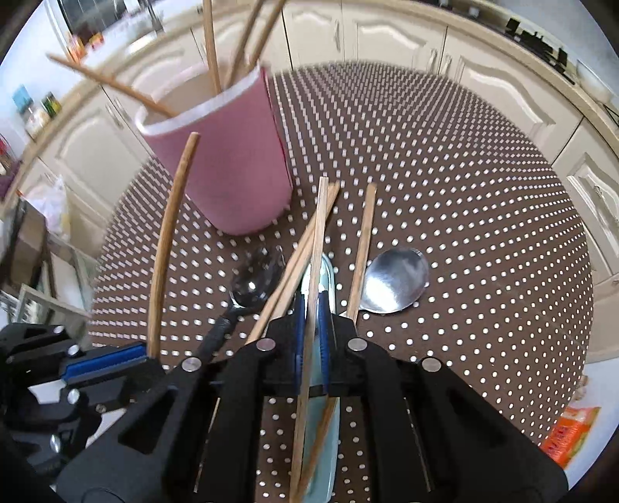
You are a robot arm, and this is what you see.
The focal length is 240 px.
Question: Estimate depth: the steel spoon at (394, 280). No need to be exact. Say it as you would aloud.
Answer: fourteen centimetres

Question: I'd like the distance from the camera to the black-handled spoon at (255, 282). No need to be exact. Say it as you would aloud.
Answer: fifteen centimetres

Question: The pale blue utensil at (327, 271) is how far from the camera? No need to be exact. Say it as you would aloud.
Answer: fifteen centimetres

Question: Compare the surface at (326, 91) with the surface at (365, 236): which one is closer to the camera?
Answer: the surface at (365, 236)

